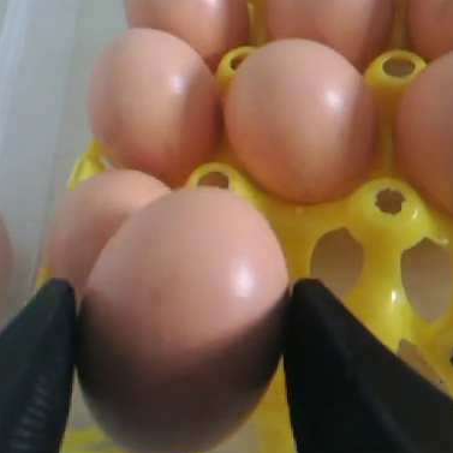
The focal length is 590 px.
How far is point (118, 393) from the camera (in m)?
0.106
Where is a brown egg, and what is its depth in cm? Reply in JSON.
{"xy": [183, 316], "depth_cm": 10.2}
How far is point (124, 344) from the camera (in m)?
0.104
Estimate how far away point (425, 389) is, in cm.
8.0
